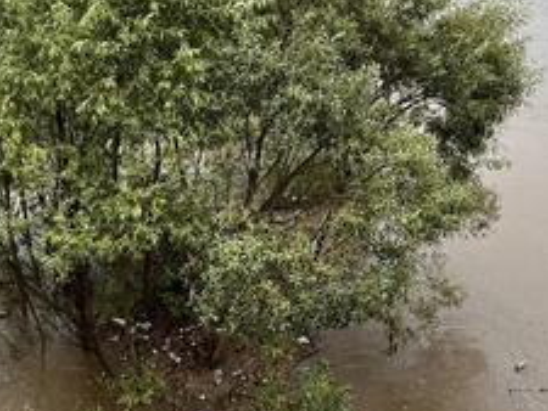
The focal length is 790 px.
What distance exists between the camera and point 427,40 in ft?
38.9

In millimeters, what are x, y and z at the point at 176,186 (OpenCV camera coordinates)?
(-1055, -230, 8540)

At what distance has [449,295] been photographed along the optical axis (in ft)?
38.2

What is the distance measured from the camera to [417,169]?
9.66 m

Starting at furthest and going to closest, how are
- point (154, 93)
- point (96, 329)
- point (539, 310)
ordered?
point (539, 310) > point (96, 329) > point (154, 93)

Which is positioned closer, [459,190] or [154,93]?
[154,93]

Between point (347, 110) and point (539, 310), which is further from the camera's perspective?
point (539, 310)

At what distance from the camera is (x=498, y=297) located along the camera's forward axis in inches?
549

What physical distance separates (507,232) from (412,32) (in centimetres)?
605

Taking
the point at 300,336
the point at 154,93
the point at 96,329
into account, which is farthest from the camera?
the point at 96,329

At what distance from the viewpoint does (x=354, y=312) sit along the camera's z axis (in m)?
9.38

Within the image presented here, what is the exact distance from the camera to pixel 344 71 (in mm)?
9851

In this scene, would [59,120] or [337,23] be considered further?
[337,23]

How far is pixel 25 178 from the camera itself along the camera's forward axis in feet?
27.2

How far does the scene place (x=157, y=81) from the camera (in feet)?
26.0

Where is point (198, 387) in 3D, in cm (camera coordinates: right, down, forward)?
(-98, 234, 1056)

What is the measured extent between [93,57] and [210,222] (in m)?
2.18

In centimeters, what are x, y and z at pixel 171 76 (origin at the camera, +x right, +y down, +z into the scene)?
(-104, -132, 791)

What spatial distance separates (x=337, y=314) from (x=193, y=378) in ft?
8.33

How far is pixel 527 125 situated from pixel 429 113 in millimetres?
11156

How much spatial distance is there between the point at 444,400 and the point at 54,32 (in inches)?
292

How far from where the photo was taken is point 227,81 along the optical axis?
28.4 ft

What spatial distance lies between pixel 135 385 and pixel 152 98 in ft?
13.0
